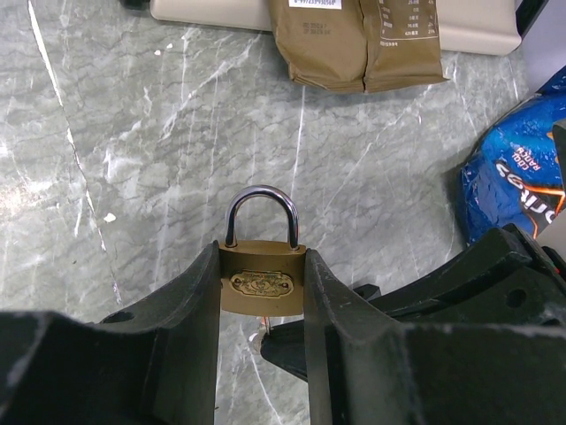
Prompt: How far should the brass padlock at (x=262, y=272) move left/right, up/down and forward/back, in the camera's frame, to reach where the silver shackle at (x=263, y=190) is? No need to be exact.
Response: Right 0.00m; up 0.03m; back 0.01m.

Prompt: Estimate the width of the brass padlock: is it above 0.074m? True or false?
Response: False.

